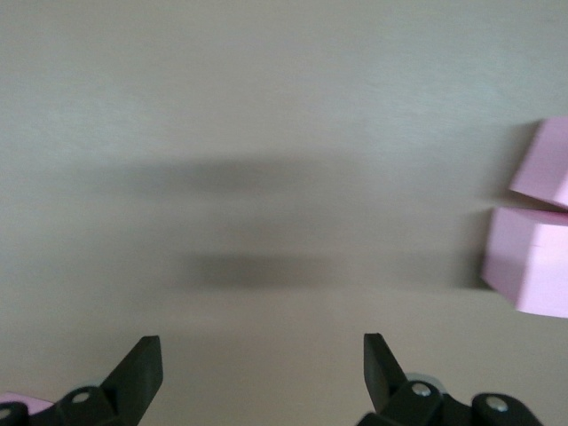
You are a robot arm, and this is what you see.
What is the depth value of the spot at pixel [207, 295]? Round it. Approx. 32 cm.
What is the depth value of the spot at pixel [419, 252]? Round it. Approx. 29 cm.
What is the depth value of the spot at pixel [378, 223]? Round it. Approx. 29 cm.
